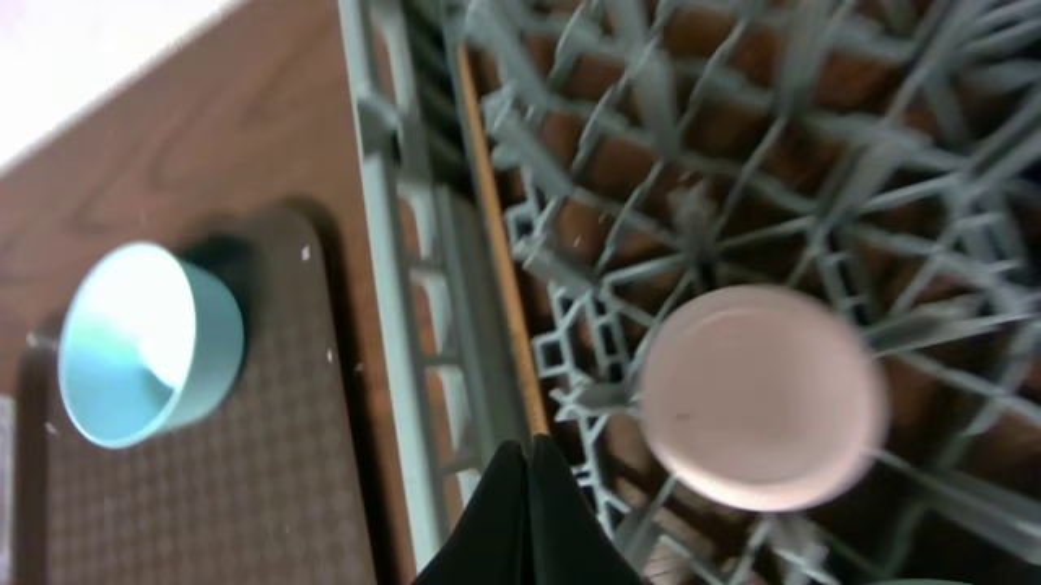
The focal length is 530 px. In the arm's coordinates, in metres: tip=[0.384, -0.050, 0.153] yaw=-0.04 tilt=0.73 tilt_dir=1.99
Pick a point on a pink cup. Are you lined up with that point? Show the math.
Pink cup: at (765, 407)
Going straight down, the gripper lands at: (647, 434)
Offset right in the picture ≈ 0.046 m
Offset up in the picture ≈ 0.013 m
Picture right, in the arm's axes = (cos(yaw), sin(yaw)) = (cos(-0.04), sin(-0.04)) = (0.999, -0.040)
Picture up, in the arm's axes = (-sin(yaw), cos(yaw)) = (0.040, 0.999)
Move = offset right * picture right + offset up * picture up = 0.046 * (0.999, -0.040) + 0.013 * (0.040, 0.999) = (0.046, 0.011) m
New position = tip + move = (0.384, -0.050) + (0.046, 0.011) = (0.430, -0.039) m
Distance to move = sqrt(0.046^2 + 0.011^2) = 0.047 m
Lined up (within 0.02 m)? 0.047 >= 0.02, so no
